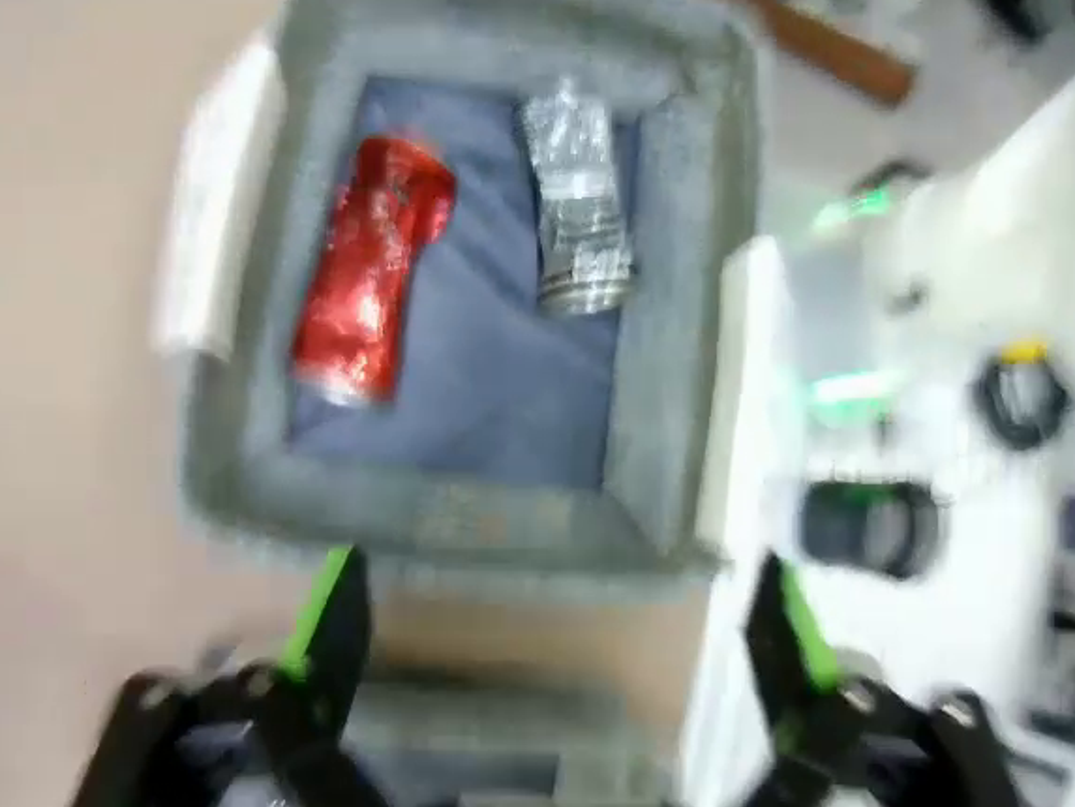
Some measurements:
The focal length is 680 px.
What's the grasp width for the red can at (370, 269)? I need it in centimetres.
Around 4.2 cm.
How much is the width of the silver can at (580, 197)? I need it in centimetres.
Around 4.2 cm.
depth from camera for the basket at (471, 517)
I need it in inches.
Around 12.4 in.
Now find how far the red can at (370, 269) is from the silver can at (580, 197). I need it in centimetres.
Around 11.2 cm.
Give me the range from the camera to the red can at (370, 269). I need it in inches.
Around 11.5 in.
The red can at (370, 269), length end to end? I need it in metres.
Around 0.129 m.
